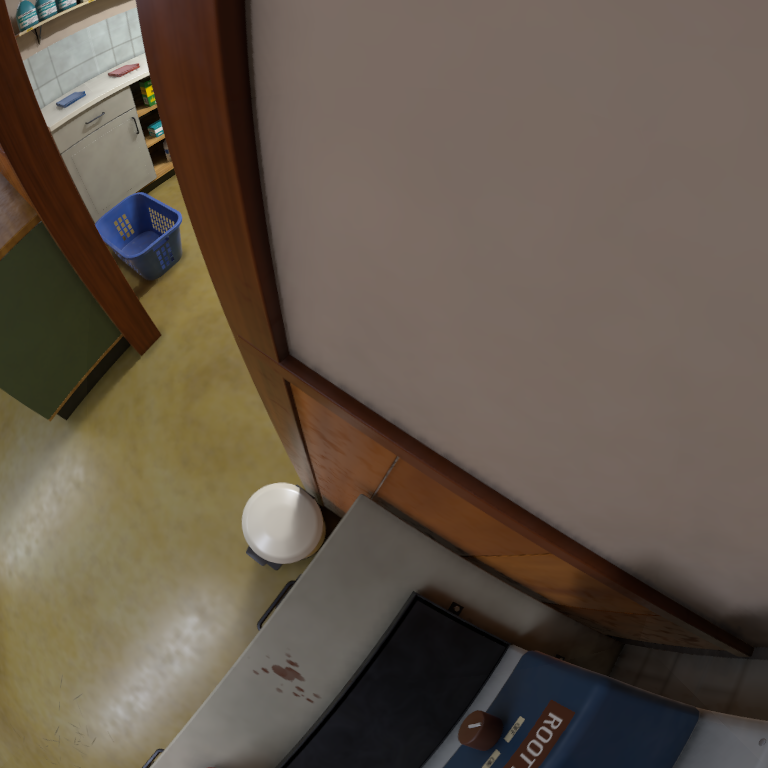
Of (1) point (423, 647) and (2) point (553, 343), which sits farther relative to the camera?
(1) point (423, 647)

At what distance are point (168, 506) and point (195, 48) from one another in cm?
161.1

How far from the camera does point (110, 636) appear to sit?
40.96 inches

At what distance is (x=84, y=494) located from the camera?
4.196 ft

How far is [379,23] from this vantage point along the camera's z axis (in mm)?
83

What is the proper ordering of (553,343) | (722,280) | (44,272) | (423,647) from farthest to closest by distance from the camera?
(44,272) > (423,647) > (553,343) > (722,280)

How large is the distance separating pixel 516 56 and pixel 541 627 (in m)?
0.72

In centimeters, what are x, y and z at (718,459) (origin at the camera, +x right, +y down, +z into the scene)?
(16.6, 3.7, 13.3)

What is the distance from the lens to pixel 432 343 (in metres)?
0.21

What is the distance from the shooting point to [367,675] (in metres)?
0.45

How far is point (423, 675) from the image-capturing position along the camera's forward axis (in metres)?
0.46

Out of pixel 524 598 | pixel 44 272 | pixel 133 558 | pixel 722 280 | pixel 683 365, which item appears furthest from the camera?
pixel 133 558

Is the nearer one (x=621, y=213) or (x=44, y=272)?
(x=621, y=213)

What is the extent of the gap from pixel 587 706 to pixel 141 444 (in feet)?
5.74

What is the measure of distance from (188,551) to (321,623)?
1.07 metres

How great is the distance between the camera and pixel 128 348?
1604 millimetres

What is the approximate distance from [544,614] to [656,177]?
2.228ft

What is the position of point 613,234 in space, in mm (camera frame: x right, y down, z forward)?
(75, -49, 101)

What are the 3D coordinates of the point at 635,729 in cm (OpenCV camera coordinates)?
(16.6, 22.8, 13.3)

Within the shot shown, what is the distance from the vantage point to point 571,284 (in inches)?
5.02

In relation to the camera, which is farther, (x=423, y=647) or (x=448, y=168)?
(x=423, y=647)

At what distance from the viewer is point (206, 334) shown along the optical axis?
1688mm

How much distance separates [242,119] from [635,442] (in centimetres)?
25.4
